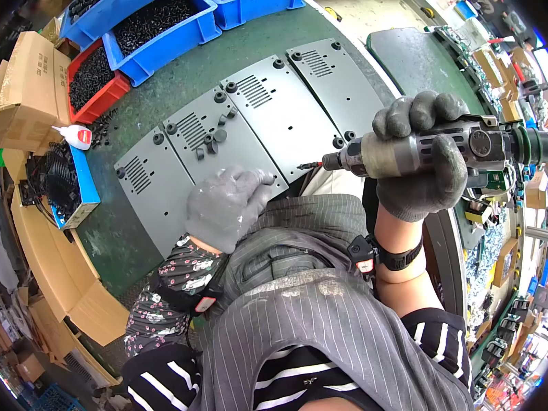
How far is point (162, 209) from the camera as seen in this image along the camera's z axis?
0.979 ft

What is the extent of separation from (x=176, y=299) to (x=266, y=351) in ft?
0.519

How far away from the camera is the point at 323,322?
0.667 ft

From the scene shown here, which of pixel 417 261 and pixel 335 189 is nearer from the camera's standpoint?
pixel 417 261

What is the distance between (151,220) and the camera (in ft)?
0.977

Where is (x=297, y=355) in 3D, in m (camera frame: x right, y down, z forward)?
(0.026, 0.153, 0.174)

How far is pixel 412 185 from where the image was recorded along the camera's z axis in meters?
0.146

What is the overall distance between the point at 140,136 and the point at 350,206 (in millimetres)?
463

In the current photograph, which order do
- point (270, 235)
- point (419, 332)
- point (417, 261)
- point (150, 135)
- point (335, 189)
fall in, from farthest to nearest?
1. point (335, 189)
2. point (270, 235)
3. point (150, 135)
4. point (417, 261)
5. point (419, 332)

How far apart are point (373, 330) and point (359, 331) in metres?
0.016

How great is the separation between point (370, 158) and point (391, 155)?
19mm

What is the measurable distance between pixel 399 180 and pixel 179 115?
1.044 ft

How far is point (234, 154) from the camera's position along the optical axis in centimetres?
30.1

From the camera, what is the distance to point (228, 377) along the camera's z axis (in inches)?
5.99

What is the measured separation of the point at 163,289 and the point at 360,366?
0.832 feet

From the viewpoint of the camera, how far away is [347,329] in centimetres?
19.5

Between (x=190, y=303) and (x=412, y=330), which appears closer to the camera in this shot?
(x=412, y=330)

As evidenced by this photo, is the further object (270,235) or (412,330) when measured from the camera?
(270,235)

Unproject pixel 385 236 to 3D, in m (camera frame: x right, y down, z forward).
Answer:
(0.138, 0.037, 0.232)

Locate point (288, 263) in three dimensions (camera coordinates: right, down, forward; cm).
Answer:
(2.4, 9.6, 34.3)

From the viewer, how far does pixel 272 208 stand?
1.629 feet

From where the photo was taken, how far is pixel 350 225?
46.2 centimetres

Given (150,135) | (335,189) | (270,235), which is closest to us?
(150,135)
